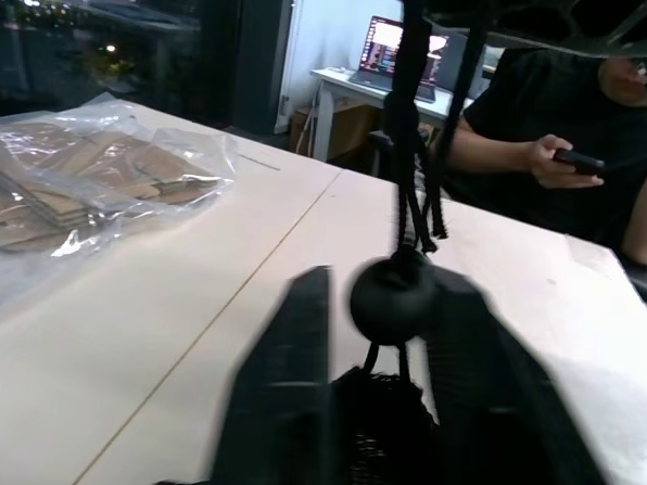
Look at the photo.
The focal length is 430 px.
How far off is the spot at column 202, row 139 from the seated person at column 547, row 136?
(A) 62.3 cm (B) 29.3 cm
A
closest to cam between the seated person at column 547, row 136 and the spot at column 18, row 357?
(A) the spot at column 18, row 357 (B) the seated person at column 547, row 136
A
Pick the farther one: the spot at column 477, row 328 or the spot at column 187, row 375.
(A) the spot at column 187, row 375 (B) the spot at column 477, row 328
A
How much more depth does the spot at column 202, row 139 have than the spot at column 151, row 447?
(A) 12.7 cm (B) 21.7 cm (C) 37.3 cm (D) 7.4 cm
C
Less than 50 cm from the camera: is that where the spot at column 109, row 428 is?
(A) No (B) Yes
B
